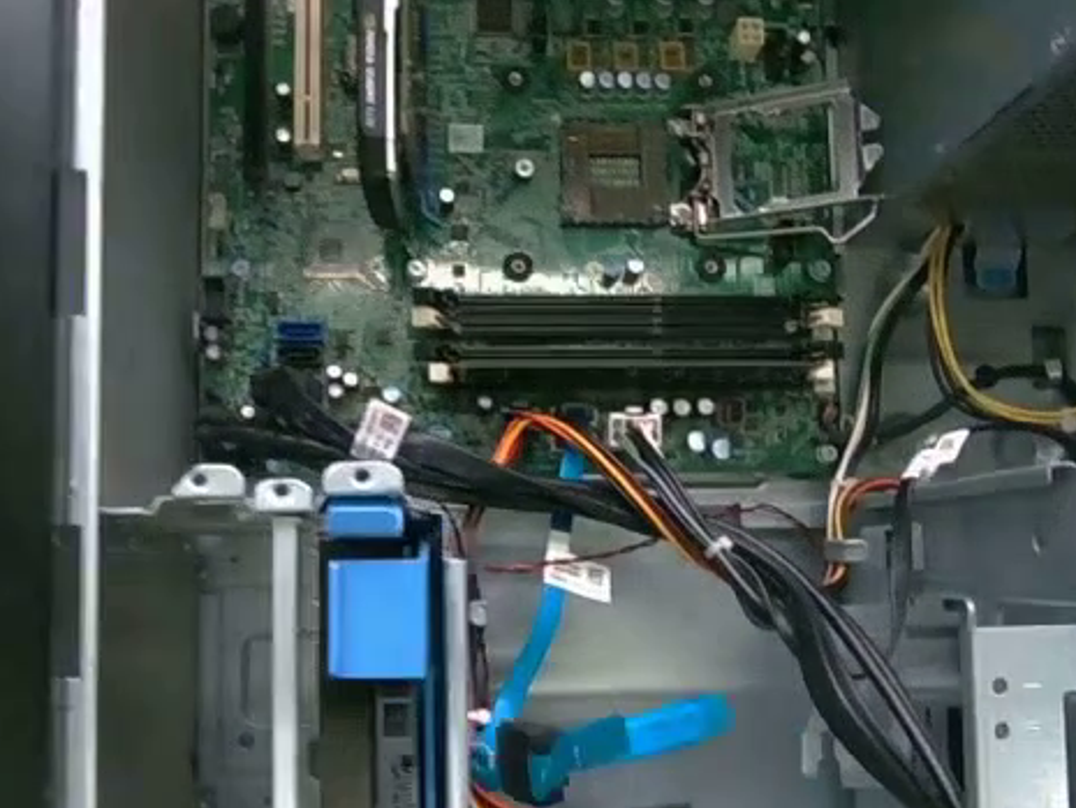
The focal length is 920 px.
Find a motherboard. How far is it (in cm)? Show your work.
Pixel: (491, 158)
Edge pixels: (207, 194), (832, 211)
Apparent size = √((832 − 207)² + (211 − 194)²) = 625 px
Real size ≈ 23.7 cm
Depth = focal length × real size ÷ apparent size = 920 × 23.7 ÷ 625 = 34.9 cm
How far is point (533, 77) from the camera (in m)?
0.359
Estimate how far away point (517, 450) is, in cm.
31.8
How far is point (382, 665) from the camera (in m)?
0.204
